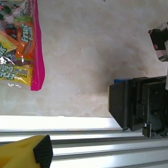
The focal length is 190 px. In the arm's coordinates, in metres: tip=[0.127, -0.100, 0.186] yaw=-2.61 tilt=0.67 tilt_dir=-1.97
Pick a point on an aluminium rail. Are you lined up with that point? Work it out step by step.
Aluminium rail: pixel (81, 127)
Going straight down, the gripper lands at: (38, 93)
Offset right in the picture ≈ 0.060 m
Offset up in the picture ≈ -0.057 m
Picture right, in the arm's axes = (cos(yaw), sin(yaw)) = (cos(-2.61), sin(-2.61)) = (-0.862, -0.507)
Picture up, in the arm's axes = (-sin(yaw), cos(yaw)) = (0.507, -0.862)
Move = offset right × picture right + offset up × picture up = 0.060 × (-0.862, -0.507) + (-0.057) × (0.507, -0.862) = (-0.081, 0.019) m
Target = tip + move = (0.127, -0.100) + (-0.081, 0.019) = (0.046, -0.081) m
Length of the move = √((-0.081)² + 0.019²) = 0.083 m
Lined up (within 0.02 m)? 0.083 ≥ 0.02, so no
